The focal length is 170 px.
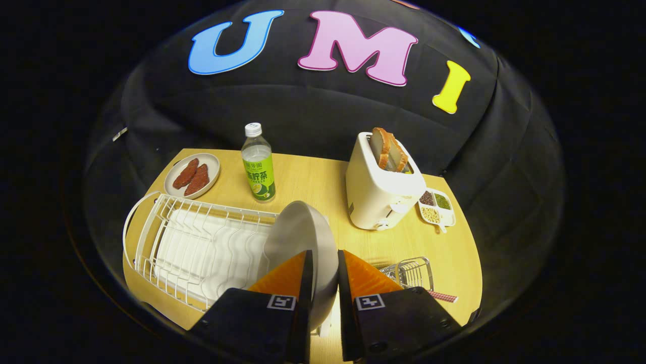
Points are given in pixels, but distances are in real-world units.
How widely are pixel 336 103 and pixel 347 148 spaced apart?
0.652 ft

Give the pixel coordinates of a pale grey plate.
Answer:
(297, 238)

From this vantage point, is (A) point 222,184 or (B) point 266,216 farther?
(A) point 222,184

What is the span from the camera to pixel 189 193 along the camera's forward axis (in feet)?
1.04

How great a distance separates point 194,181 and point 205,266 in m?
0.26

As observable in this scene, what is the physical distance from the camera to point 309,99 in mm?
427

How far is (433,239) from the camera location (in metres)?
0.36

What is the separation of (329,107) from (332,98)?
3.6 cm

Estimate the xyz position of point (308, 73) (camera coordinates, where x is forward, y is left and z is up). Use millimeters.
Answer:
(355, 54, 374)

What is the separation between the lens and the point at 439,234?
37.6 cm

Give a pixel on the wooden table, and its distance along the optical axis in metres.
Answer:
[313, 177], 0.453 metres

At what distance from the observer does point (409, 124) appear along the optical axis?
52.3 centimetres

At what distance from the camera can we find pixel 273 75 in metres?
0.35

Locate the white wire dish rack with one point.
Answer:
(192, 242)

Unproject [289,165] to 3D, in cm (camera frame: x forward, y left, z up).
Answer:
(47.7, 11.1, 7.8)

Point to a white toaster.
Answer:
[381,191]

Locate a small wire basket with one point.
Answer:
[411, 272]

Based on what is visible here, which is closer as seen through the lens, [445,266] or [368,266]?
[368,266]

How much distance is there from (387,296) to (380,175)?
234 mm

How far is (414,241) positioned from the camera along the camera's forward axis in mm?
352

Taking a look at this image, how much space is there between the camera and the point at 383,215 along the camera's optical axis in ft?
1.01

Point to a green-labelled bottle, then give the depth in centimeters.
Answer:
[258,164], 27.9 centimeters

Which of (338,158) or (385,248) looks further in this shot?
(338,158)
